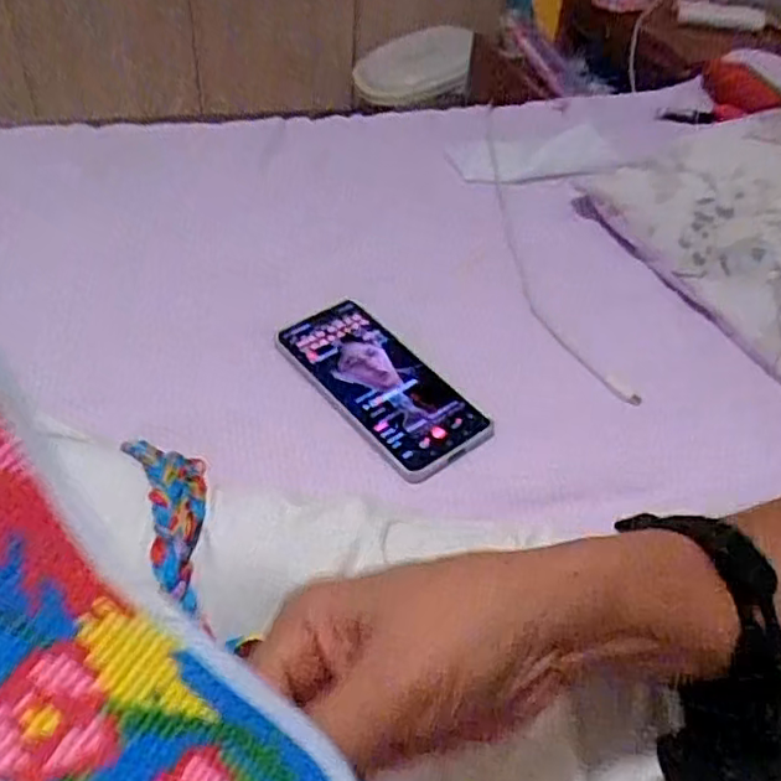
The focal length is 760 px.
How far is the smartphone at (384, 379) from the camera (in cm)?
53.6
